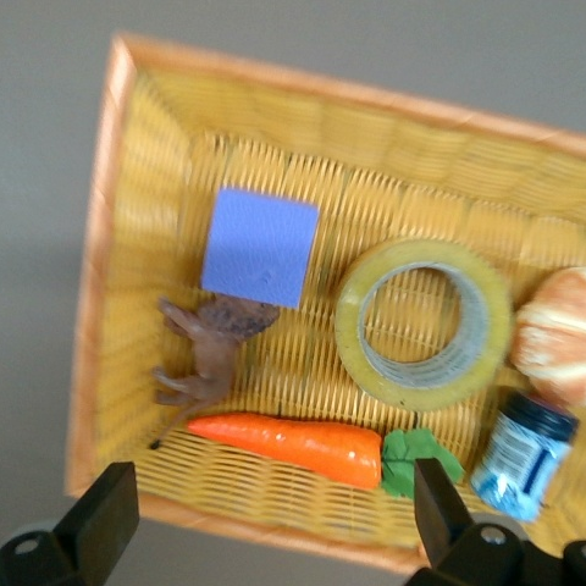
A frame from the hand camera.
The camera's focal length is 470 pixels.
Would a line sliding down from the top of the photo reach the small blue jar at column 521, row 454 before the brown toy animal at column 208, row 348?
no
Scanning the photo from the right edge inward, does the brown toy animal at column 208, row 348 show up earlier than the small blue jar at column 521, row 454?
no
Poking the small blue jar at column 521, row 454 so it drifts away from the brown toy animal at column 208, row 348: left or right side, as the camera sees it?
left
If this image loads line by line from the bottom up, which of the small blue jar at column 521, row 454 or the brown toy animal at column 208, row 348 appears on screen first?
the small blue jar
